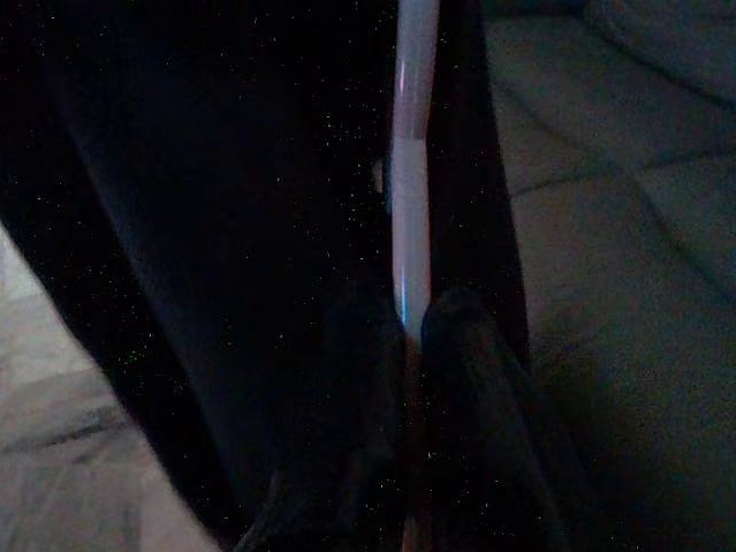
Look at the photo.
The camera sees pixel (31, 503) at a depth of 30.0in.
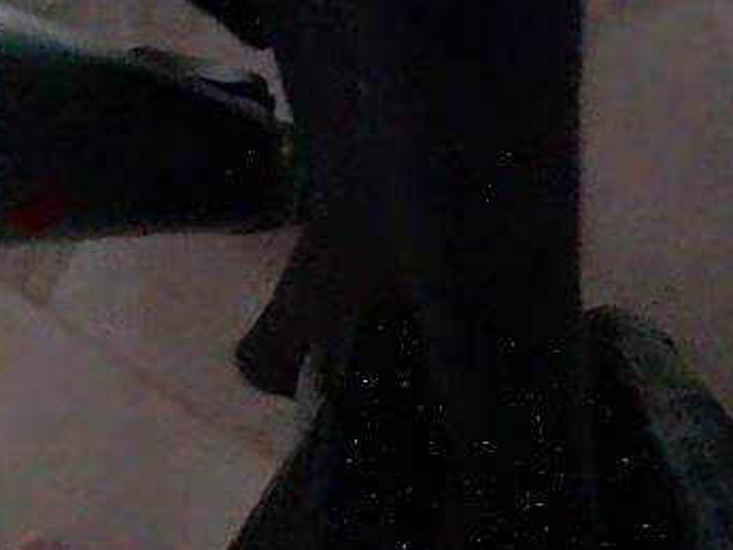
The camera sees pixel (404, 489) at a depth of 2.6in.
